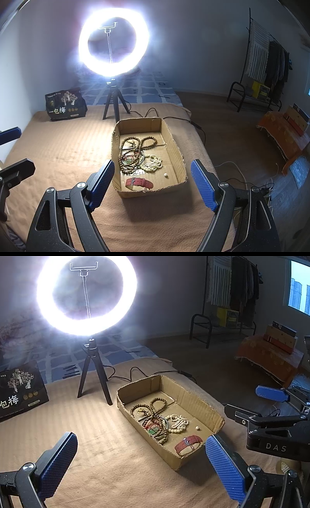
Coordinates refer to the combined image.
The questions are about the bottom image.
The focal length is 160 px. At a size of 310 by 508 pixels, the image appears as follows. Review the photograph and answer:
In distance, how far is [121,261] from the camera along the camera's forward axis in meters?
0.307

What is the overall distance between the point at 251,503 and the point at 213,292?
6.858ft

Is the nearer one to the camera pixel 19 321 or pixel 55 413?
pixel 55 413

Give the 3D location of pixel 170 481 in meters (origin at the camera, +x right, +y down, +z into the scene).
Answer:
(0.036, 0.203, 0.280)

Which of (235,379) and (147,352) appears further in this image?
(235,379)

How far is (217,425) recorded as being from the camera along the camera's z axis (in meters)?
0.372

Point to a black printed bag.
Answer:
(14, 392)

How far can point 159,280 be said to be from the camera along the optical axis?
1577 mm

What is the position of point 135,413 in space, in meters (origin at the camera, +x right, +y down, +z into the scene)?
(-0.052, 0.088, 0.429)

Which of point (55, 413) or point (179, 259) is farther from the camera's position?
point (179, 259)

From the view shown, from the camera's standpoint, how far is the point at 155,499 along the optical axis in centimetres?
24.4

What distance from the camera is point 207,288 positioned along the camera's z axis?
1.593 m

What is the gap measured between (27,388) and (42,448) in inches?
8.21

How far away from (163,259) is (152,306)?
63.4 centimetres

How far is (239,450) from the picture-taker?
34.6cm

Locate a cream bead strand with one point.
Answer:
(178, 423)

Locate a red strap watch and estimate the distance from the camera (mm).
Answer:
[188, 445], 293 mm

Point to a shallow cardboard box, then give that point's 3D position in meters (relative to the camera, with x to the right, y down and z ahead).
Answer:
(191, 404), at (0.105, 0.061, 0.436)

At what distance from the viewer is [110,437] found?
361mm

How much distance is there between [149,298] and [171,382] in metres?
1.534

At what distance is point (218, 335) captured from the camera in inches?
93.36

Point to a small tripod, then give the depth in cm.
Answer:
(101, 377), 44.9 cm
